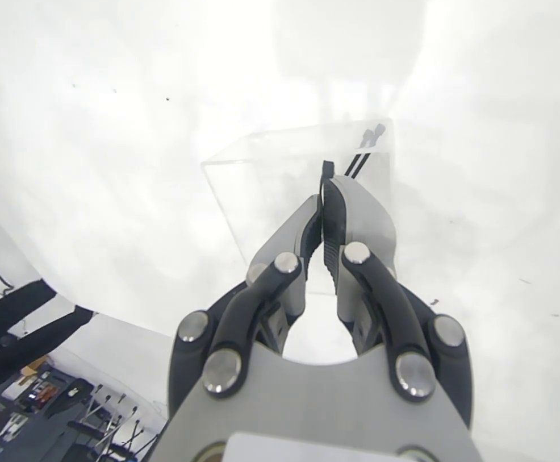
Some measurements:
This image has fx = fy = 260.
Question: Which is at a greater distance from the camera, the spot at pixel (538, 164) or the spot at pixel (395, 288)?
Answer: Looks like the spot at pixel (538, 164).

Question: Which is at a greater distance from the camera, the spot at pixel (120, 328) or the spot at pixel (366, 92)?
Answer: Looks like the spot at pixel (120, 328).

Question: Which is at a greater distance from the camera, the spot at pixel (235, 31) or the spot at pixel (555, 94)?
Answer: Looks like the spot at pixel (235, 31).

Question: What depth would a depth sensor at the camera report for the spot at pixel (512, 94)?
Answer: Somewhere near 91 millimetres.

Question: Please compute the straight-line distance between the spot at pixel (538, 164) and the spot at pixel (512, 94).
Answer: Approximately 40 millimetres.

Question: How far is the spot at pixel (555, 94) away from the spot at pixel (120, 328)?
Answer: 3274 millimetres or so.

